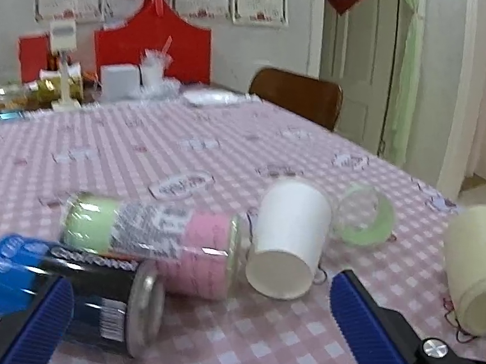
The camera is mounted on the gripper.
In a left-right mirrored copy of the photo, which side of the cream cup at (481, 272) is the green-pink tube at (158, 236) on, right or left?
Options: right | left
right
If I nudge the white paper cup at (287, 239) closer to the green-pink tube at (158, 236), which way does it travel in the photo, left or right?
Options: right | left
left
Imagine looking back at the camera from the far side of the scene. Would the cream cup at (481, 272) be on your right or left compared to the white paper cup at (287, 239)?
Options: right | left
left
